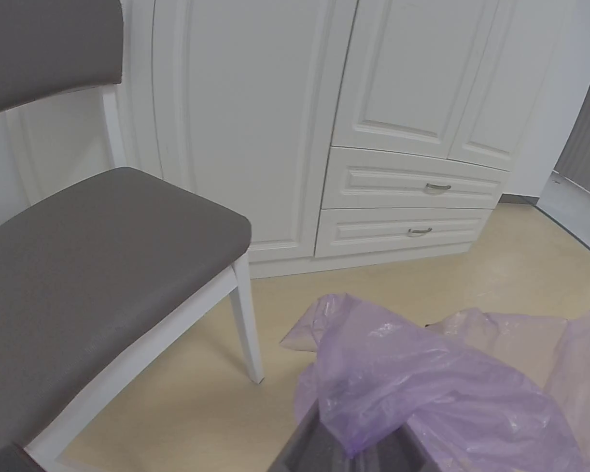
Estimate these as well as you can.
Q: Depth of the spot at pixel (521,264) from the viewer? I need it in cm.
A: The camera is 97.4 centimeters from the spot at pixel (521,264).
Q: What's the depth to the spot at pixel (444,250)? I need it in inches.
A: 38.2 inches.
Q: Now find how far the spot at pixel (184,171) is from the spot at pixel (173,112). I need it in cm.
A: ~13.4 centimeters
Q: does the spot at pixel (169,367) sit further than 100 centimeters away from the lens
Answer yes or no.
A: No.
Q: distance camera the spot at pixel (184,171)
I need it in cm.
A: Around 57.7 centimeters.
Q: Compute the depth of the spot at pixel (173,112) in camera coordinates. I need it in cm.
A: Roughly 49.5 centimeters from the viewpoint.
